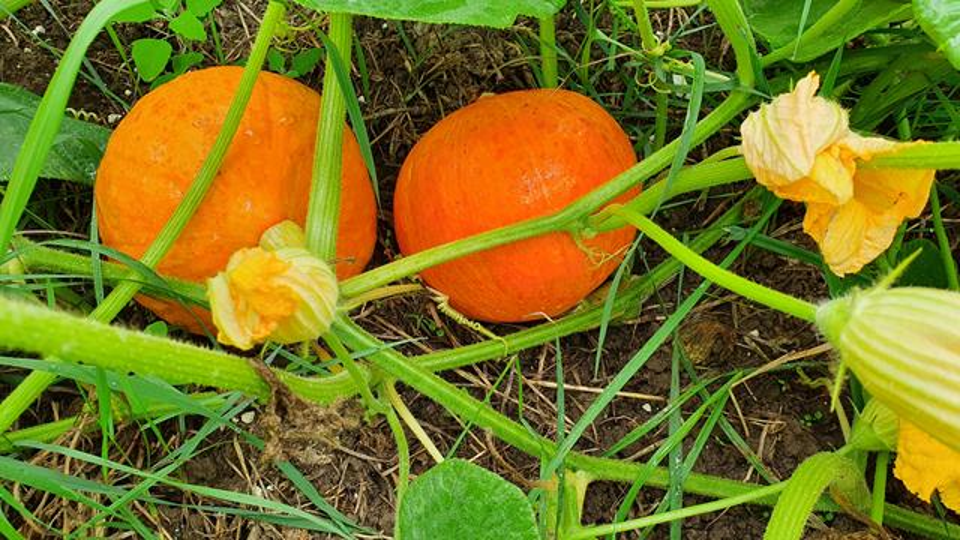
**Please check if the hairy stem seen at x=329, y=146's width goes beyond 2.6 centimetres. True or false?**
False.

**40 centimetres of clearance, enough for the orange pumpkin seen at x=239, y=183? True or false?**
True.

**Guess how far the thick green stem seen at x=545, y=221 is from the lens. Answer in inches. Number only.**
41.4

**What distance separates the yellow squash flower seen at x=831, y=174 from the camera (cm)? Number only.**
89.3

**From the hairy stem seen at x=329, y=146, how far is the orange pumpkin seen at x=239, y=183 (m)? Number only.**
0.065

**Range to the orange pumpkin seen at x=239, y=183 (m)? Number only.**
1.063

